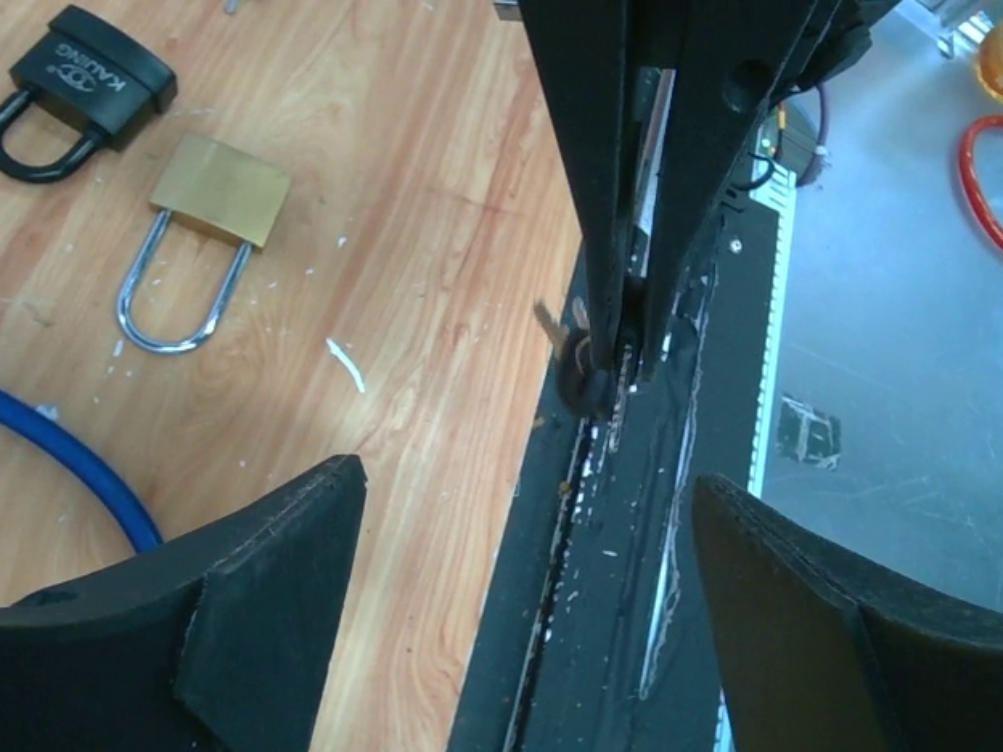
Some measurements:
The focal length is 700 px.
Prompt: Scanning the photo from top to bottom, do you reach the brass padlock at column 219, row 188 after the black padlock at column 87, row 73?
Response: yes

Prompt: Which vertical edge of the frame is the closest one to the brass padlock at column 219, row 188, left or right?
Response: left

